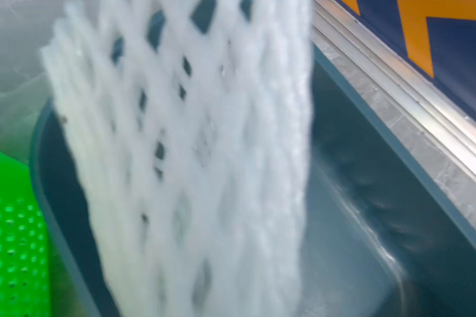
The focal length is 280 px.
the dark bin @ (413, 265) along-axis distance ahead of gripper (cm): 5
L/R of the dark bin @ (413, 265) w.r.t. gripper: right
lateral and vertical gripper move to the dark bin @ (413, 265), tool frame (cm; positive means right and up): 13, -6
